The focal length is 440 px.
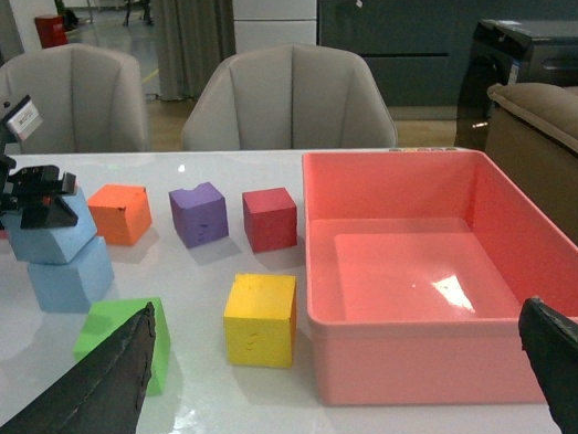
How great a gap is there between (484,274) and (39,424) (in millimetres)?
543

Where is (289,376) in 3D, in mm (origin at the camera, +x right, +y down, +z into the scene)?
(0, 148, 410)

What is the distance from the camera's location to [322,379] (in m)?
0.360

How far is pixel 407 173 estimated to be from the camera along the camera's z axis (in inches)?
24.06

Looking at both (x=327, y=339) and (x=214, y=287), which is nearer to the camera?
(x=327, y=339)

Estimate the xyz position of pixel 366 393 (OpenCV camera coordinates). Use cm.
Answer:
(6.4, 14.7, 36.5)

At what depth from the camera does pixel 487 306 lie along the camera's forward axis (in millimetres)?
484

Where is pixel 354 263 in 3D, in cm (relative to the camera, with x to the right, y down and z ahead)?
(8.2, 5.9, 55.7)

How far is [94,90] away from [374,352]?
3.131 feet

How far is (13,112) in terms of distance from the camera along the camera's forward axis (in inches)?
14.51

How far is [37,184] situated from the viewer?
378 millimetres

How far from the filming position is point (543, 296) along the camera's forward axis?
442mm

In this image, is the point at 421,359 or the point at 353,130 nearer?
the point at 421,359

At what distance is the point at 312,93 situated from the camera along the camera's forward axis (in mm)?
1068

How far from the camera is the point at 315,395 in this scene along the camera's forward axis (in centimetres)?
39.1

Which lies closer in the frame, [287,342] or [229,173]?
[287,342]

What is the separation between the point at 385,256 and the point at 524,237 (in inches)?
6.37

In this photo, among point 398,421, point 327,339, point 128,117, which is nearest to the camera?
point 327,339

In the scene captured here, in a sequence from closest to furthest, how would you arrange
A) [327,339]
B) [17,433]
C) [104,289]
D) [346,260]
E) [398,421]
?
[17,433]
[327,339]
[398,421]
[104,289]
[346,260]

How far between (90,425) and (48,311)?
0.478 meters

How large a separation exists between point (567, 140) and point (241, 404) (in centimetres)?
135.3

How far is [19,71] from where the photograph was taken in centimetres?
102.6

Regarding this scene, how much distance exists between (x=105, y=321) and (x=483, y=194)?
479 millimetres
